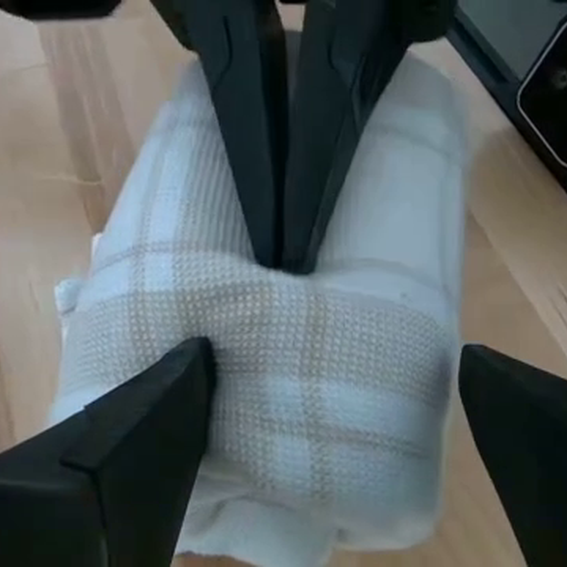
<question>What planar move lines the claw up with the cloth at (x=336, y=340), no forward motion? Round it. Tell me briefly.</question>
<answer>I'd say 0 centimeters to the left and 1 centimeter up.</answer>
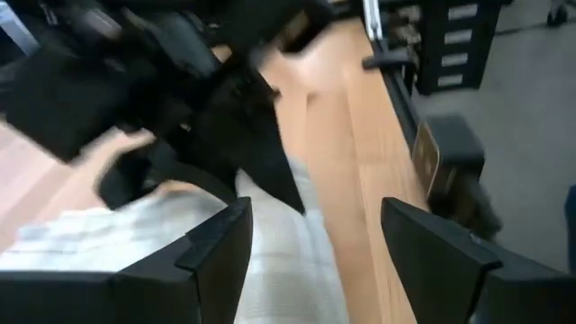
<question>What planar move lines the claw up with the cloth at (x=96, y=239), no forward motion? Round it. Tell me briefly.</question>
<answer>I'd say 18 centimeters to the left and 9 centimeters down.</answer>
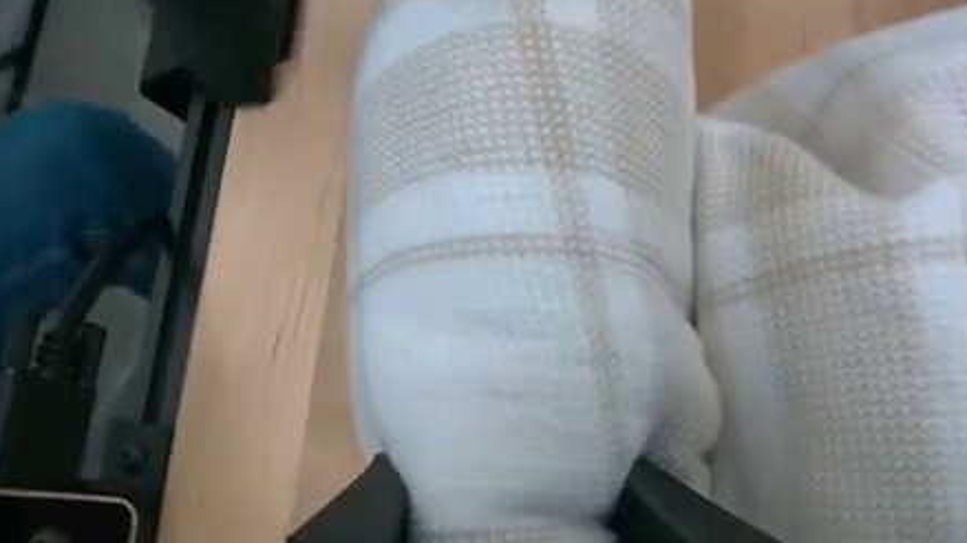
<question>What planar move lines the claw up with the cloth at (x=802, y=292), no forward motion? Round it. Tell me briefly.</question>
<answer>I'd say 4 centimeters to the right and 3 centimeters up.</answer>
